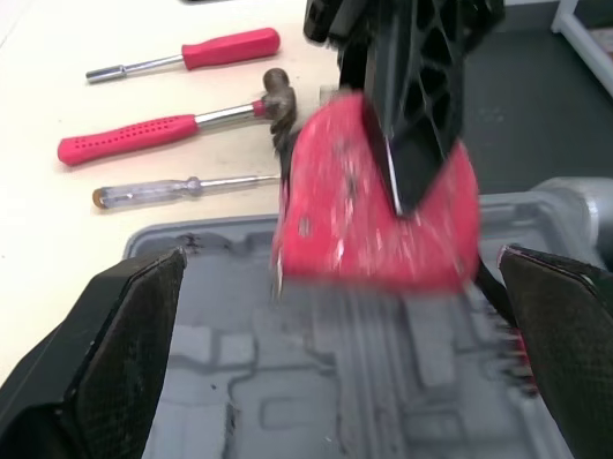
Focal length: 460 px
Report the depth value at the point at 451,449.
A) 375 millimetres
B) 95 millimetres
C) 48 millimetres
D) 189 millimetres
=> D)
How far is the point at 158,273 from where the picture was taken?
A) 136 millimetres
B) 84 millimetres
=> B)
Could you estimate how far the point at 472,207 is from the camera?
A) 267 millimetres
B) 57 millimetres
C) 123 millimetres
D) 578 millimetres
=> C)
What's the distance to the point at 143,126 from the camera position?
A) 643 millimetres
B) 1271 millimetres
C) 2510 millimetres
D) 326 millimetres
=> D)
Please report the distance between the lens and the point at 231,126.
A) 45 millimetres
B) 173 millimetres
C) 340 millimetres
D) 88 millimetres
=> C)
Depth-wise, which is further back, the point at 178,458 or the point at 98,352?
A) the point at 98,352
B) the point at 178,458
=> B)
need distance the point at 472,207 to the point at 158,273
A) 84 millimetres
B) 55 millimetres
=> A)
